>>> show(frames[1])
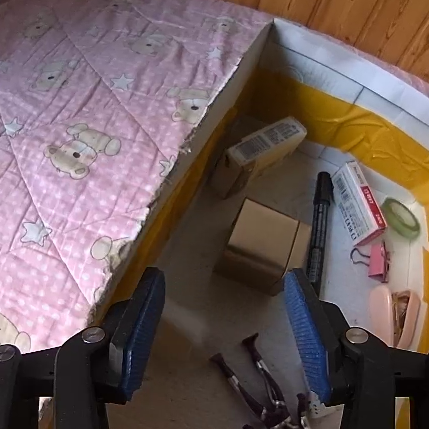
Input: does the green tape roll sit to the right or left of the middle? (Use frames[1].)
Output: Right.
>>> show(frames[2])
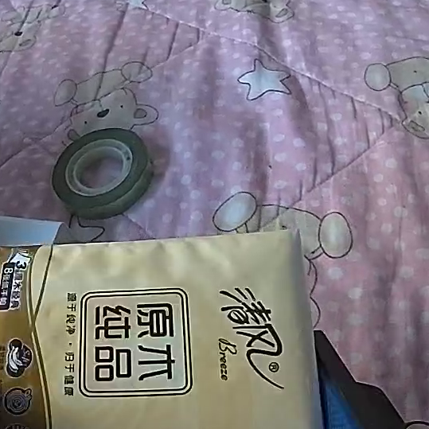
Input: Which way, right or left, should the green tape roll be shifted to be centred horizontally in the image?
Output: Right.
